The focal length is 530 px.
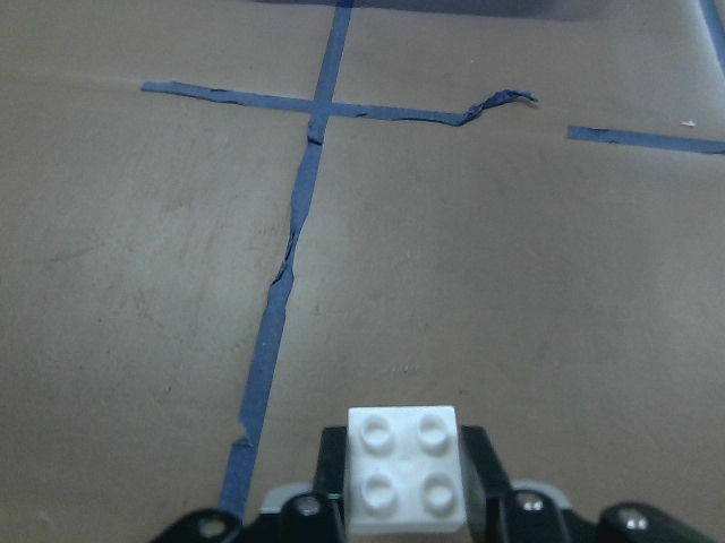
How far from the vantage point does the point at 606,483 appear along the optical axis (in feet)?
0.646

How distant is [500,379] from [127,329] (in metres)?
0.158

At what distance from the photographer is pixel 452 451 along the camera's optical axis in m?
0.150

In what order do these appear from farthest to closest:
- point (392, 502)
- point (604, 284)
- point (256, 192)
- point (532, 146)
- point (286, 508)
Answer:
point (532, 146) > point (256, 192) > point (604, 284) > point (392, 502) > point (286, 508)

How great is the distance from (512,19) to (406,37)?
72mm

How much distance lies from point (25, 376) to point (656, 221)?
0.293m

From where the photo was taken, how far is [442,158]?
0.275 m

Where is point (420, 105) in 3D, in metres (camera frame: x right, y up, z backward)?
(0.032, 0.094, -0.294)

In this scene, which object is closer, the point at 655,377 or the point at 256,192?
the point at 655,377

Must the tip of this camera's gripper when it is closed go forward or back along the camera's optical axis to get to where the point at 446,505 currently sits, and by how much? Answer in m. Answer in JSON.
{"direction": "back", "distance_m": 0.020}

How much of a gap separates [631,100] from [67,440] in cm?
32.8

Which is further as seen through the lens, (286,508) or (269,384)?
(269,384)

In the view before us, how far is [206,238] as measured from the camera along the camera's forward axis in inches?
9.72

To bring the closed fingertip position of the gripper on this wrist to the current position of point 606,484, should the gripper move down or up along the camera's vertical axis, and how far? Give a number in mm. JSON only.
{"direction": "down", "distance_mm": 22}

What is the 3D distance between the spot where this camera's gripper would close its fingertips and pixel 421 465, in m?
0.013

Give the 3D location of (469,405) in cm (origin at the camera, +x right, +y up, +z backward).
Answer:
(4.2, -5.3, -21.1)

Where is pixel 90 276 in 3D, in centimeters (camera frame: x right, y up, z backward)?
(-12.3, -0.2, -23.5)

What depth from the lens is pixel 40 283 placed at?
0.233 meters

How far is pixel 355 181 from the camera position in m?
0.266

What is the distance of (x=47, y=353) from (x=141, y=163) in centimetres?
10.5

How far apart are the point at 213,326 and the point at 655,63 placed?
11.73 inches

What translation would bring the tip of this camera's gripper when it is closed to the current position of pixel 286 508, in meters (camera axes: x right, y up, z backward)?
(-0.029, 0.007, 0.047)

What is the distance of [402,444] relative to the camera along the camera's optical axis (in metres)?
0.152

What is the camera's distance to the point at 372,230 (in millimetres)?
252

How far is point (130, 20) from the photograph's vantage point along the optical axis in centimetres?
32.5

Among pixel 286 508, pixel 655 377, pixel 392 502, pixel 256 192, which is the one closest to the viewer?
pixel 286 508

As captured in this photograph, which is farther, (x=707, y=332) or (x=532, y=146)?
(x=532, y=146)
